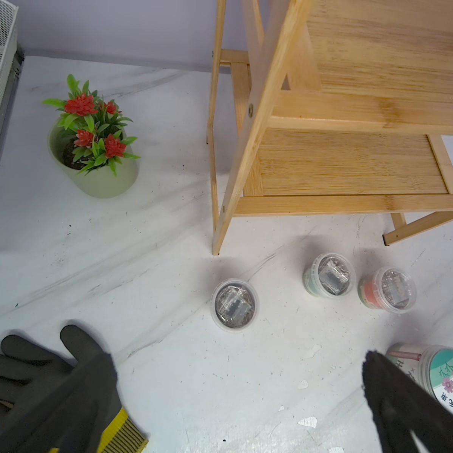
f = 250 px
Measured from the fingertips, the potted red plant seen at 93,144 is 32.4 cm away.
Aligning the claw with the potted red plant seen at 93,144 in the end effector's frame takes 18.6 cm to the left and 2.6 cm up.
